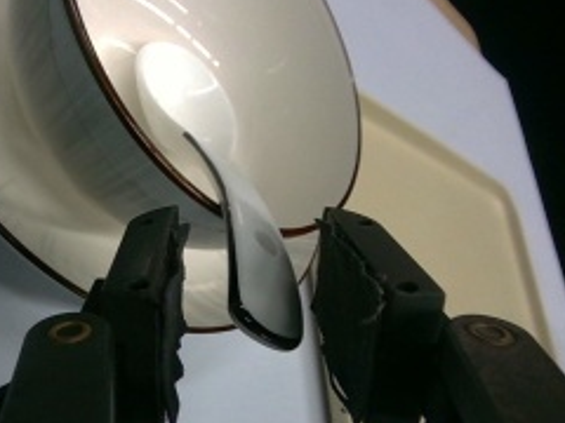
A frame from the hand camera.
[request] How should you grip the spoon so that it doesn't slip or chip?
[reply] Close your jaws gently but firmly around the handle and lift it slowly, without knocking it against the rim.
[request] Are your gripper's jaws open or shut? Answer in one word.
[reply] Open
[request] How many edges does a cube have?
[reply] A cube has 12 edges.
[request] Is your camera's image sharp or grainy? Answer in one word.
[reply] Grainy
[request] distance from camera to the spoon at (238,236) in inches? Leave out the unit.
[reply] 3.3
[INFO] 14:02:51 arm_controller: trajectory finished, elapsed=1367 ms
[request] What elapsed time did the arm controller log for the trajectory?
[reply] The arm controller logged an elapsed time of 1367 ms.
